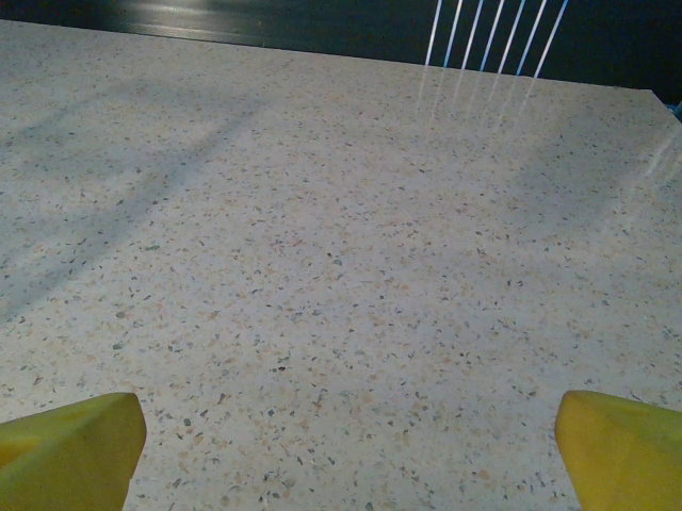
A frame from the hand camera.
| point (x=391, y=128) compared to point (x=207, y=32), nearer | Point (x=391, y=128) |
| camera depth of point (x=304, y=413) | 0.172 m |
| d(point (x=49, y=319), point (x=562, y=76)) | 0.471 m |
